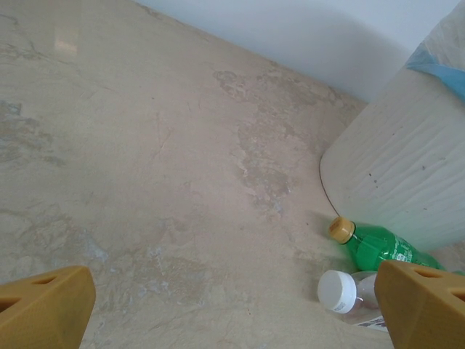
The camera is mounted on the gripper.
I need the 3D location of the bottle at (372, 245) in the camera's coordinate frame (x forward, y right, z up). What is it in mm?
=> (341, 173, -88)
